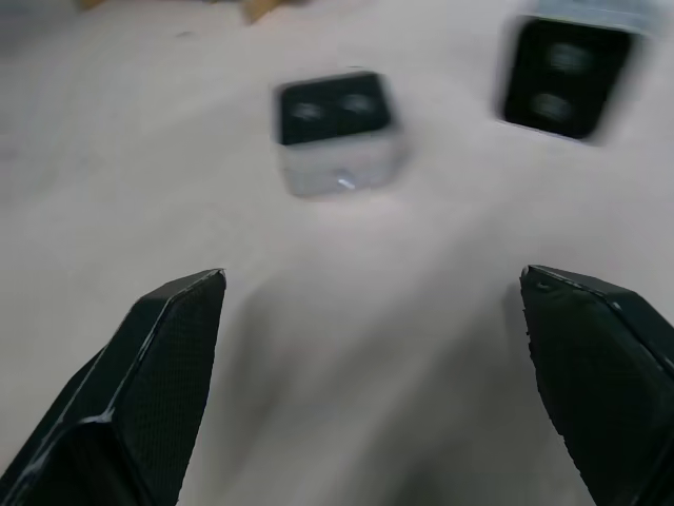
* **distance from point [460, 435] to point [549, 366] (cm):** 2.5
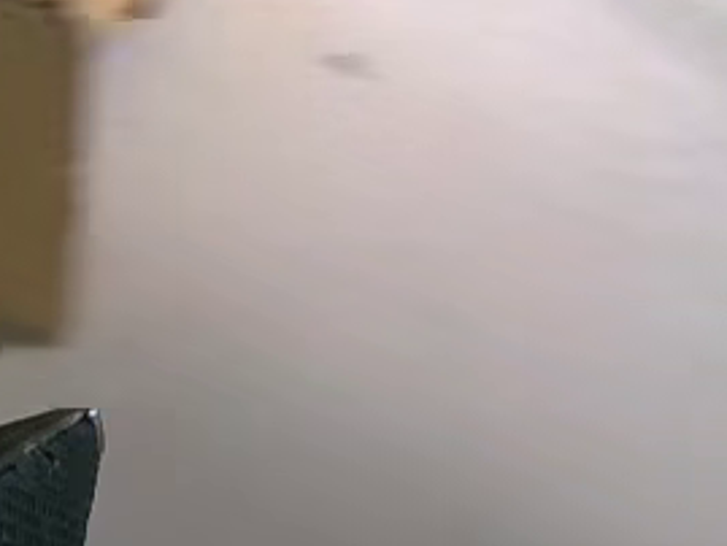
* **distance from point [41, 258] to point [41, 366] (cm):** 1.4
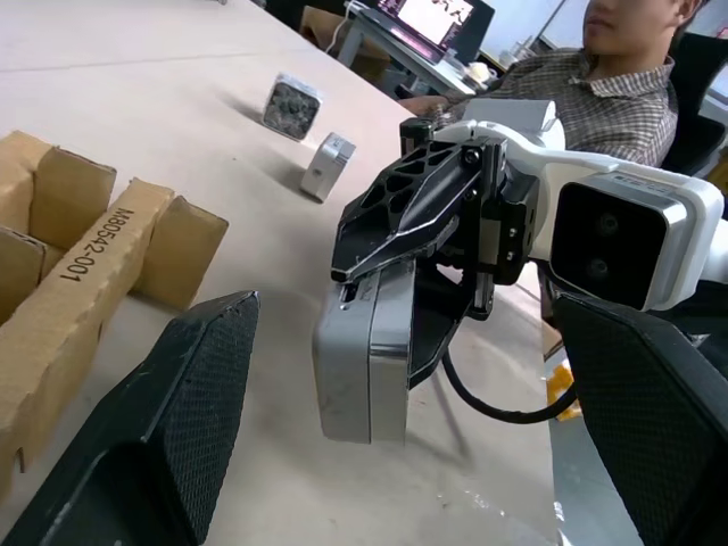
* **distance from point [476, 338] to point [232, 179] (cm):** 19.4
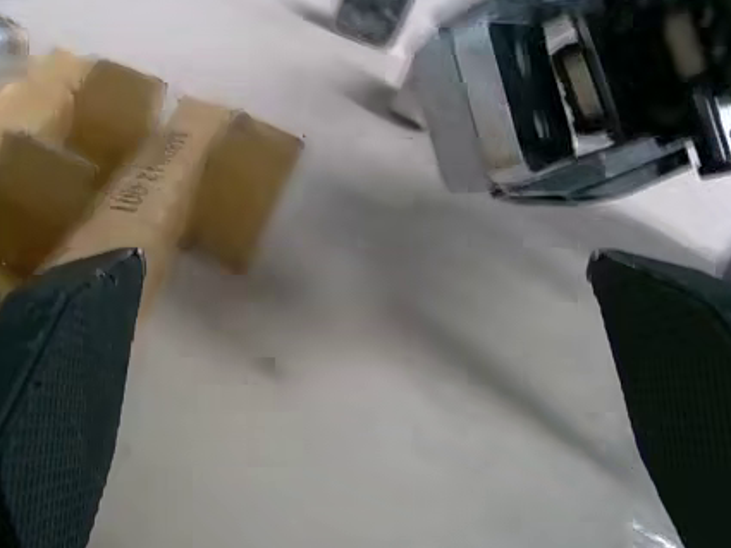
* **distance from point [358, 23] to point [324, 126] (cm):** 12.9
